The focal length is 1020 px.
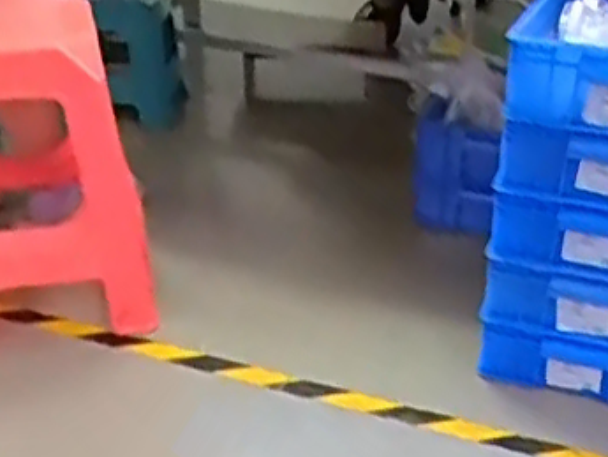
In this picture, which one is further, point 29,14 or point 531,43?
point 29,14

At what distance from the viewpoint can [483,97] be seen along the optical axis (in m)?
1.716

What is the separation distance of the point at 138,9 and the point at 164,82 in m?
0.179

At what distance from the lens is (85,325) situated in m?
1.588

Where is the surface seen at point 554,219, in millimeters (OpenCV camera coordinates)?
(323, -12, 1303)

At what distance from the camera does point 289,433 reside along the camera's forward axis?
1.452 m

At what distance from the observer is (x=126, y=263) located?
4.992 feet

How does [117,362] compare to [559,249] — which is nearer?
[559,249]

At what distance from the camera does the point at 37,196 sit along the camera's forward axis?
1.870 metres

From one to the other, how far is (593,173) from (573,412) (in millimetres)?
372

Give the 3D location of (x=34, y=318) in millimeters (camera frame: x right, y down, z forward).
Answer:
(-414, 141, 1612)

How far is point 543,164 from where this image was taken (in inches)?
49.88

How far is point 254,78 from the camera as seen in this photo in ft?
7.925

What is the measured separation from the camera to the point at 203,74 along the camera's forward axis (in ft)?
8.082

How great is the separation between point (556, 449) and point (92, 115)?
0.758 m

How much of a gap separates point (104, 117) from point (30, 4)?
26.8 cm

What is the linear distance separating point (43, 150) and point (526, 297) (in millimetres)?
828

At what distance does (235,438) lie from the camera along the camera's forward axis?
1.493 meters

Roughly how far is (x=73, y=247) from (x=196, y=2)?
132.2 cm

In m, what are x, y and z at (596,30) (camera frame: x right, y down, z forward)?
(0.367, -0.247, 1.281)
